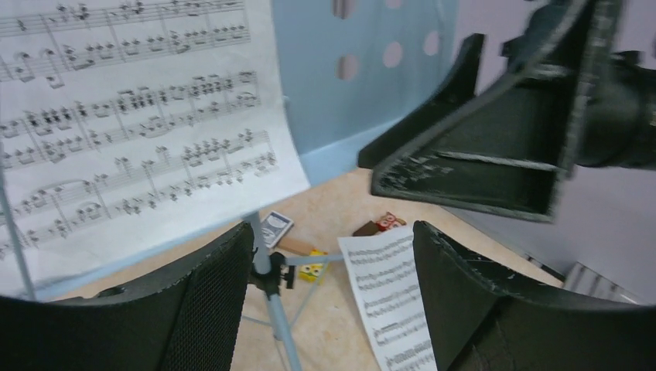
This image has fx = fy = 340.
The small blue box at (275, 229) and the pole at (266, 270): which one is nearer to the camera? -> the pole
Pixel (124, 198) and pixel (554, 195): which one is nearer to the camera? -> pixel (554, 195)
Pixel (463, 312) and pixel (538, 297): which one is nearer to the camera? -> pixel (538, 297)
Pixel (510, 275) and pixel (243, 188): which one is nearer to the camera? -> pixel (510, 275)
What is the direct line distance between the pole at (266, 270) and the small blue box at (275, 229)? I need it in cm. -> 35.1 centimeters
